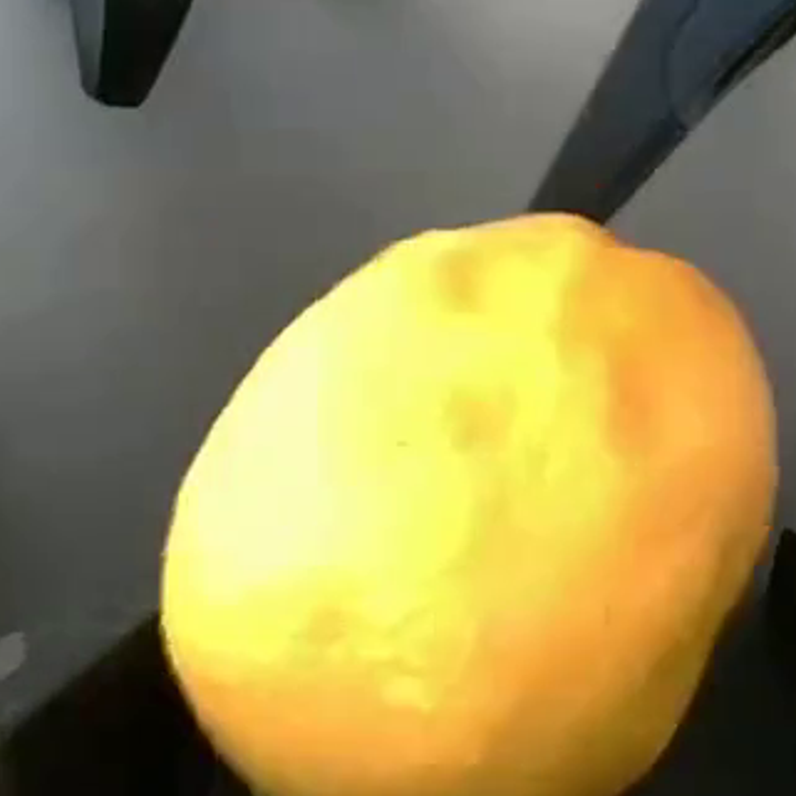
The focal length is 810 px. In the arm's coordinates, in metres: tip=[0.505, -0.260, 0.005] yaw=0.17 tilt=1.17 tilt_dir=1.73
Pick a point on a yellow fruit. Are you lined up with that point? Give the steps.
Yellow fruit: pixel (472, 519)
Going straight down, the gripper lands at: (517, 563)
Offset right in the image ≈ -0.008 m
Offset up in the image ≈ -0.024 m (measured in the arm's xy plane; from this camera angle, the point appears above the landing spot)
Image right, in the arm's axes = (cos(yaw), sin(yaw)) = (cos(0.17), sin(0.17)) = (0.986, 0.169)
Image up, in the arm's axes = (-sin(yaw), cos(yaw)) = (-0.169, 0.986)
Move = offset right × image right + offset up × image up = -0.008 × (0.986, 0.169) + (-0.024) × (-0.169, 0.986) = (-0.004, -0.025) m
Target = tip + move = (0.505, -0.260) + (-0.004, -0.025) = (0.501, -0.285) m
Distance to move = √((-0.004)² + (-0.025)²) = 0.025 m
Lined up (within 0.02 m)? 0.025 ≥ 0.02, so no
